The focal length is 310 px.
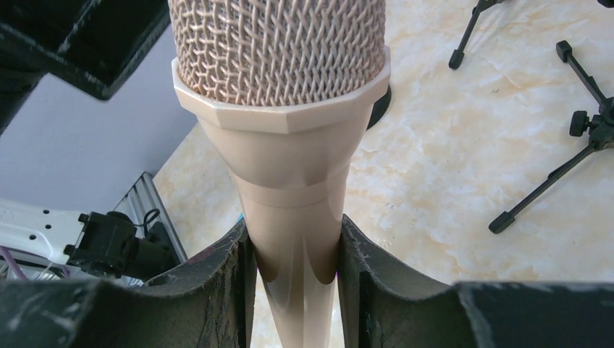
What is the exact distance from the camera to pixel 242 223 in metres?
0.123

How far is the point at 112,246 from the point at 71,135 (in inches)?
13.62

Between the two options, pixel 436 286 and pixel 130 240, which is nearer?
pixel 436 286

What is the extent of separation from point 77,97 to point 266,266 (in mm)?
704

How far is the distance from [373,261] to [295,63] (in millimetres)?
57

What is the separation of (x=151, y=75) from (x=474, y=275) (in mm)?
705

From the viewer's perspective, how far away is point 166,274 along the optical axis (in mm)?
79

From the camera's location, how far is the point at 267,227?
99 mm

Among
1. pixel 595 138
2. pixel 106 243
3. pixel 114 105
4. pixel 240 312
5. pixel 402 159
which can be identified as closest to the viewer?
pixel 240 312

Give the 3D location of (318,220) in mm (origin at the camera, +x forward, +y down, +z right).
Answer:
(99, 14, 4)

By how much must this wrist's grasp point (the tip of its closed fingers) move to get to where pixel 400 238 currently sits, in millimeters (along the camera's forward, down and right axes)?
(186, 46, 103)

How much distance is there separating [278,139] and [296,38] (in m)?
0.021

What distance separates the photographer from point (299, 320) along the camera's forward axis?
0.129 meters

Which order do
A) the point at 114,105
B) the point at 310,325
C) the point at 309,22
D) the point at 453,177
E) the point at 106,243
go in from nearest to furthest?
the point at 309,22 < the point at 310,325 < the point at 453,177 < the point at 106,243 < the point at 114,105

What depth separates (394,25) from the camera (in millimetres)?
497

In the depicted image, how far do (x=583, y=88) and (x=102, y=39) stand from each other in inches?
15.48

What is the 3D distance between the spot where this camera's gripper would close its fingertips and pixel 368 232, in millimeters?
227

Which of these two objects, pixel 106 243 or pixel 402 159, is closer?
pixel 402 159

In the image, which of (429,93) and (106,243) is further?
(106,243)

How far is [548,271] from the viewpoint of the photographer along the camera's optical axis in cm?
25.2

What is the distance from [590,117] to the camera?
284mm

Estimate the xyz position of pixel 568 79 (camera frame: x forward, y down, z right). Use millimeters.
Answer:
(311, -97, 262)

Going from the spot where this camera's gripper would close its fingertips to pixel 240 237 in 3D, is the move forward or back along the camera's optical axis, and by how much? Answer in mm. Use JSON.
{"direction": "back", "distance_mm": 41}

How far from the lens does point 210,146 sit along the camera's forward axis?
0.650m

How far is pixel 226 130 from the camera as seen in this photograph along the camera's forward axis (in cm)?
7.2

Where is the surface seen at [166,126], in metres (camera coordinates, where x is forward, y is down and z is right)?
(0.747, -0.119, -0.336)

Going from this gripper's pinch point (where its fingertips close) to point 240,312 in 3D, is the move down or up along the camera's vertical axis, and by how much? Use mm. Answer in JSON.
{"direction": "down", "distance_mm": 22}
